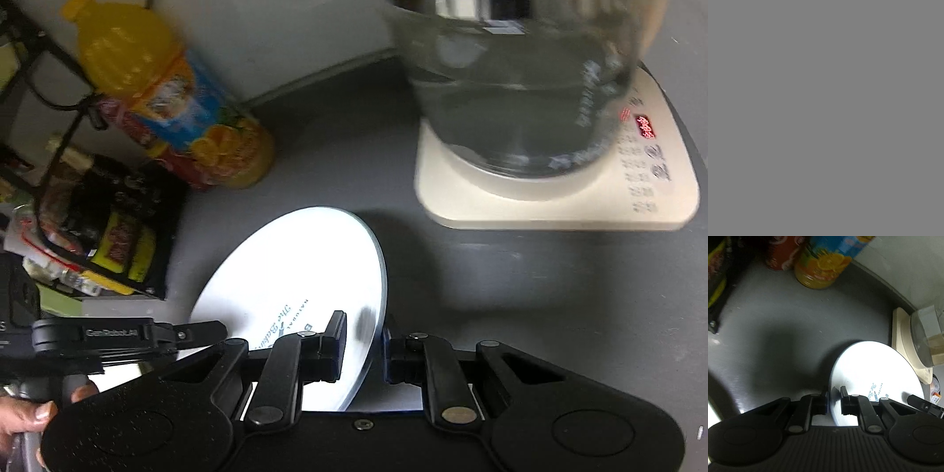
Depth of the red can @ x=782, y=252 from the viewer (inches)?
6.4
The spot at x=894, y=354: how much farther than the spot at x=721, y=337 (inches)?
2.0
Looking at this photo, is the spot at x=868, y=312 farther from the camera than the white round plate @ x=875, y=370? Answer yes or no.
Yes.
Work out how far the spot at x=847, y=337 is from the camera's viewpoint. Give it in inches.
9.3
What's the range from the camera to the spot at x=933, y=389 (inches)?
23.8
